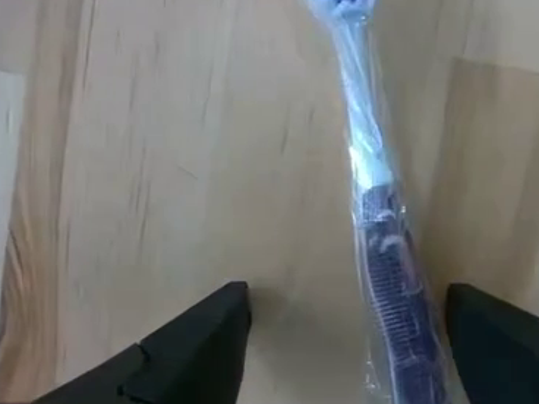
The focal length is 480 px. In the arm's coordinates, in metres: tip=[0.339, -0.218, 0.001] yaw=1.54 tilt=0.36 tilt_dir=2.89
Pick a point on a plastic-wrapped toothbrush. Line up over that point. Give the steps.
Plastic-wrapped toothbrush: pixel (381, 253)
Where the gripper would land: (347, 310)
Error right in the image ~ 0.007 m
Error up in the image ~ 0.013 m
Image right, in the arm's axes = (cos(yaw), sin(yaw)) = (cos(1.54), sin(1.54)) = (0.031, 1.000)
Image up, in the arm's axes = (-sin(yaw), cos(yaw)) = (-1.000, 0.031)
Move = error right * image right + error up * image up = 0.007 * (0.031, 1.000) + 0.013 * (-1.000, 0.031) = (-0.013, 0.007) m
Goal = tip + move = (0.339, -0.218) + (-0.013, 0.007) = (0.326, -0.211) m
Distance to move = sqrt((-0.013)**2 + 0.007**2) = 0.015 m
Lined up before the move (within 0.02 m)? 0.015 < 0.02, so yes
